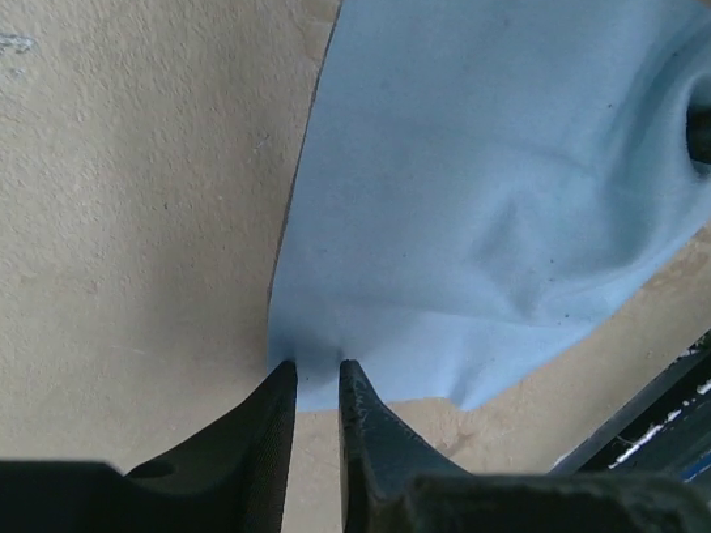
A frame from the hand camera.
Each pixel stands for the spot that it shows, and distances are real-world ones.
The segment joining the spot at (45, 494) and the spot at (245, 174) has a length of 8.6 cm.
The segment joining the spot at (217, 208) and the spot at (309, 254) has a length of 2.5 cm.
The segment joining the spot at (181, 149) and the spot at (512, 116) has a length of 7.5 cm.
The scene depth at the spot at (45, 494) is 3.2 cm.
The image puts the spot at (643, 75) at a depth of 12.2 cm.
